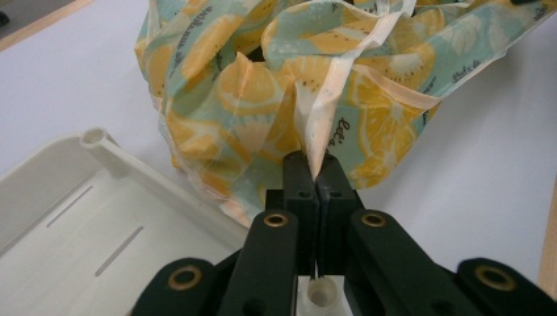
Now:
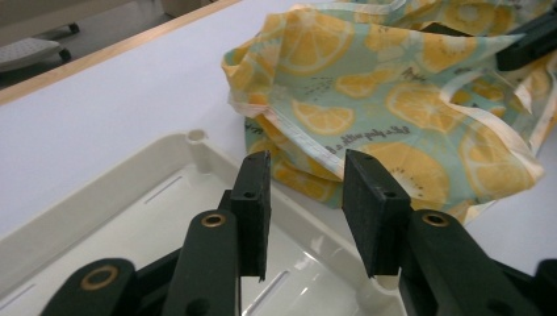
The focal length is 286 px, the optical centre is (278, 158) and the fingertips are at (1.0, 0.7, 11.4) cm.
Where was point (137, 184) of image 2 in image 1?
[32, 206]
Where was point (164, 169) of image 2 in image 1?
[68, 180]
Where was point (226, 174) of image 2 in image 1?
[141, 177]
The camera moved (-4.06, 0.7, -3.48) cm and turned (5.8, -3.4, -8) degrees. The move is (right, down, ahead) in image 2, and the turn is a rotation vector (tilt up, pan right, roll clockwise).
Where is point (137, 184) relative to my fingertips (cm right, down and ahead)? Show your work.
In image 1: (32, 206)
Lens distortion: small
Without the rotation = (32, 206) rotated by (-5.8, 3.4, 8) degrees = (51, 200)
Shift in x = 51 − 137 = -86 px
Pixels from centre = 51 − 278 = -227 px
Depth = (focal length × move right − pixels from centre × move ahead) ÷ shift = (286 × (-4.06) − (-227) × (-3.48)) ÷ (-86) = (-1161.16 − 789.96) ÷ (-86) = -1951.12 ÷ (-86) = 22.7 cm
Right of the camera = (x − centre x) × depth ÷ focal length = (137 − 278) × 22.7 ÷ 286 = -11.2 cm
Down from the camera = (y − centre y) × depth ÷ focal length = (184 − 158) × 22.7 ÷ 286 = 2.1 cm
Offset = (right, down, depth) − fingertips = (-11.2, 2.1, 22.7) − (1.0, 0.7, 11.4) = (-12.2, 1.4, 11.3) cm
If I closed now, would that point be between the fingertips? no
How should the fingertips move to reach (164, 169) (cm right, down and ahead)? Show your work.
In image 1: (68, 180)
Lens distortion: small
Without the rotation = (68, 180) rotated by (-5.8, 3.4, 8) degrees = (89, 180)
Shift in x = 89 − 164 = -75 px
Pixels from centre = 89 − 278 = -189 px
Depth = (focal length × move right − pixels from centre × move ahead) ÷ shift = (286 × (-4.06) − (-189) × (-3.48)) ÷ (-75) = (-1161.16 − 657.72) ÷ (-75) = -1818.88 ÷ (-75) = 24.3 cm
Right of the camera = (x − centre x) × depth ÷ focal length = (164 − 278) × 24.3 ÷ 286 = -9.7 cm
Down from the camera = (y − centre y) × depth ÷ focal length = (169 − 158) × 24.3 ÷ 286 = 0.9 cm
Offset = (right, down, depth) − fingertips = (-9.7, 0.9, 24.3) − (1.0, 0.7, 11.4) = (-10.7, 0.2, 12.9) cm
If I closed now, would that point be between the fingertips? no
